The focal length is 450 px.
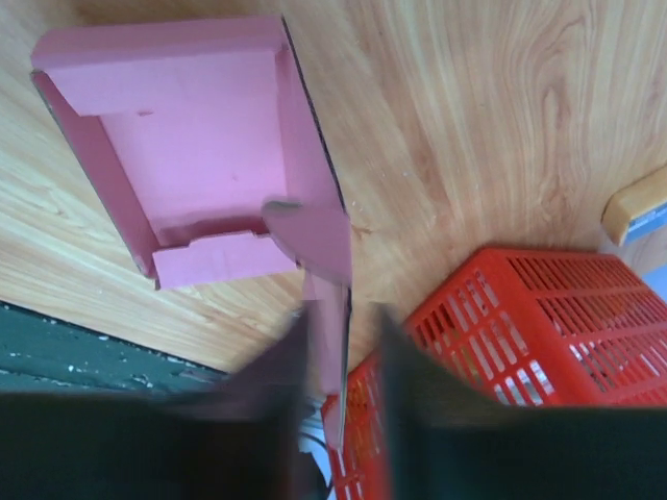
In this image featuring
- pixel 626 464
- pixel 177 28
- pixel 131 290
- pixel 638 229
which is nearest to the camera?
pixel 626 464

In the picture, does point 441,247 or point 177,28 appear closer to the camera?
point 177,28

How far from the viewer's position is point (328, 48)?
0.696 ft

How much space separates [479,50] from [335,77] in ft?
0.271

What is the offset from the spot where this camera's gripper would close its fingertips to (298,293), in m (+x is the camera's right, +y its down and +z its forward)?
(-0.033, 0.018, 0.238)

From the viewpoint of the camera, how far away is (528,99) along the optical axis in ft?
0.937

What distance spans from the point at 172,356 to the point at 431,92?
0.311 meters

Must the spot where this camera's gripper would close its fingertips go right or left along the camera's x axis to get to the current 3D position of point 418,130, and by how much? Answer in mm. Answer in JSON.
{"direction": "right", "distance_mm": 49}

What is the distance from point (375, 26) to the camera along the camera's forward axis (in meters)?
0.211

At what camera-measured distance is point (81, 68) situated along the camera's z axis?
146 mm

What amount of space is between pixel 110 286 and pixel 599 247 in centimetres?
52.8

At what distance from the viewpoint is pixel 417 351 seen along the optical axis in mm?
99

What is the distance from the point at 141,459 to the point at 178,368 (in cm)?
42.3

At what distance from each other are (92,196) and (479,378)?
0.338m

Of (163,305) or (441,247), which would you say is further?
(441,247)

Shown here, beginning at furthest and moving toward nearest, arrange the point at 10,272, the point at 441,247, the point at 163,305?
1. the point at 441,247
2. the point at 163,305
3. the point at 10,272

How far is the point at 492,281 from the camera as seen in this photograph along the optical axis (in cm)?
40.7

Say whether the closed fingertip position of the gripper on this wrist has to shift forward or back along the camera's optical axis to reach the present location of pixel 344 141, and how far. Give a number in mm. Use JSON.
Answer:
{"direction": "forward", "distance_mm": 114}

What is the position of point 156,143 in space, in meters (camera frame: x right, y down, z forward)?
(-0.079, -0.048, 0.204)

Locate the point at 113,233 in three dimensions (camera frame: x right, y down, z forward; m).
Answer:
(-0.127, -0.009, 0.263)

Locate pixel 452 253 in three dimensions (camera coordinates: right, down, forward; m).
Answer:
(0.113, 0.003, 0.423)

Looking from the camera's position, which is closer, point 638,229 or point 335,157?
point 335,157

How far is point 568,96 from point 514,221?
0.458 feet

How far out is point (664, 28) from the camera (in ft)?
0.894

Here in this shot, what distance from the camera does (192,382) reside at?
45.8 cm

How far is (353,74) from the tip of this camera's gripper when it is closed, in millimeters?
134

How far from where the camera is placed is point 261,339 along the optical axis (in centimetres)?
43.6
